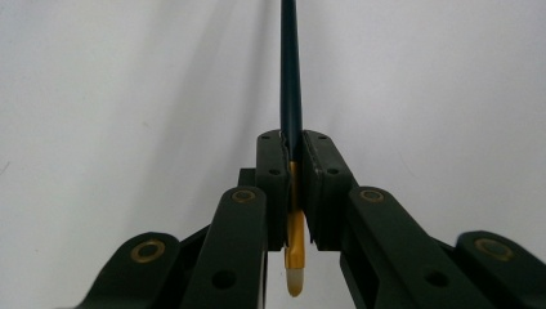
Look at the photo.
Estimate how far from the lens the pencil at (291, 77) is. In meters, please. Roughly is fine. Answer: The camera is 0.10 m from the pencil at (291, 77).
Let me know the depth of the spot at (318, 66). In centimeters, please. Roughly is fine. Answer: The camera is 15 cm from the spot at (318, 66).
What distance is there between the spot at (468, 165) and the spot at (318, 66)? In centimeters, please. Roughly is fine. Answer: They're about 10 cm apart.
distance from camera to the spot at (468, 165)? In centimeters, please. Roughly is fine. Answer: Depth: 15 cm.
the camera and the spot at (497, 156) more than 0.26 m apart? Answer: No.
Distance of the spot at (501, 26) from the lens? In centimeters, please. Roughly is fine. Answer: That's 15 cm.
